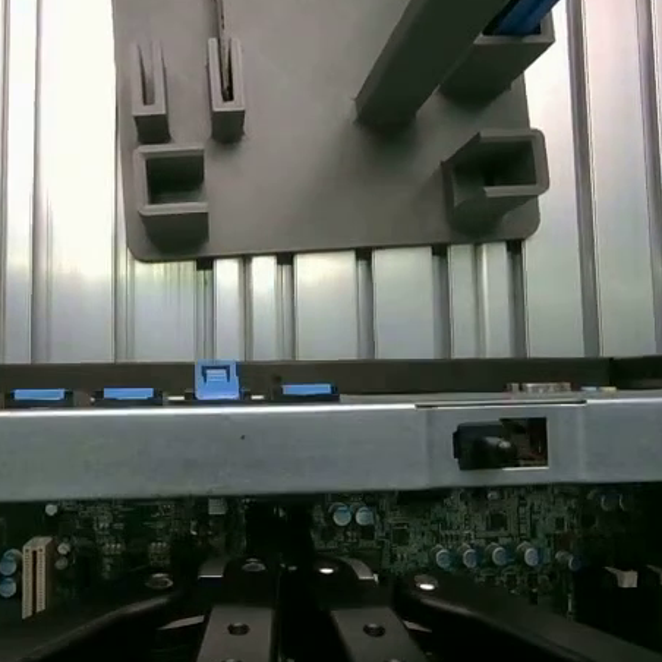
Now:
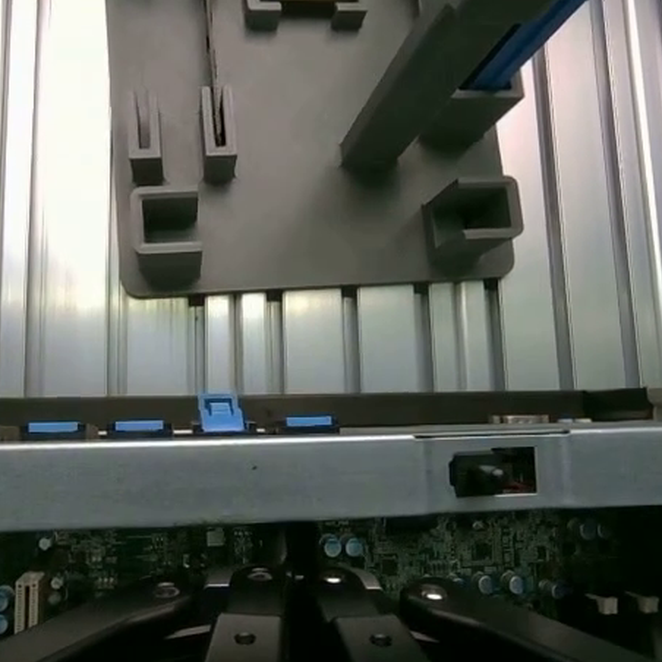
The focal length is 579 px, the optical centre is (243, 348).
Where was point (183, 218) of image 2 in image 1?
[190, 179]
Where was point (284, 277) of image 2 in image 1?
[295, 239]
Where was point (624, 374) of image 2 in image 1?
[655, 340]
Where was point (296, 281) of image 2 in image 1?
[307, 244]
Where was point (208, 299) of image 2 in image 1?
[217, 262]
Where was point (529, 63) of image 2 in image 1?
[562, 1]
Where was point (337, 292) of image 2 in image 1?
[351, 254]
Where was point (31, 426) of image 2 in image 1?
[17, 393]
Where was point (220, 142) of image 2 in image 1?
[227, 97]
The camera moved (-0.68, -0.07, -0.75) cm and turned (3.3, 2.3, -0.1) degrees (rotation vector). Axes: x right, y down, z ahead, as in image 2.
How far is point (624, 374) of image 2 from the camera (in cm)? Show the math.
Same point in image 1: (655, 340)
Lens distortion: small
With the camera's turn undone = (655, 340) rotated by (-3.3, -2.3, 0.1) degrees = (621, 374)
Disparity in x = 621 - 624 = -3 px, too small to triangulate
Depth by eye ≈ 31.4 cm
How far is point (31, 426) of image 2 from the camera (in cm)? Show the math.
Same point in image 1: (17, 393)
Lens distortion: small
With the camera's turn undone = (17, 393) rotated by (-3.3, -2.3, 0.1) degrees = (-12, 427)
Disparity in x = -12 - 31 = -43 px
Pixels from centre = -12 - 243 = -255 px
Depth = (focal length * move right - pixels from centre * move ahead) / disparity = (579 * (-0.68) - (-255) * (-0.75)) / (-43) = (-393.72 - 191.25) / (-43) = -584.97 / (-43) = 13.6 cm
